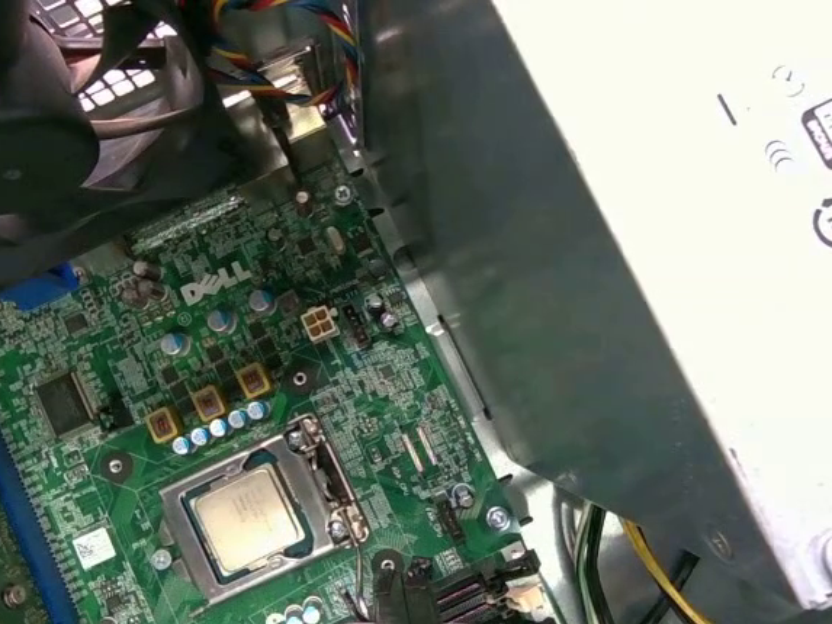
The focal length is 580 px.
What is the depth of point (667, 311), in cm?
7.2
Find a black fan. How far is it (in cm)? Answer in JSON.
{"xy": [16, 182], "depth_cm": 12.2}
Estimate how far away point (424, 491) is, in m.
0.211
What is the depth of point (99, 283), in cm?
21.7
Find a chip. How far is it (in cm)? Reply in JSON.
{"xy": [68, 412], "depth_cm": 21.1}
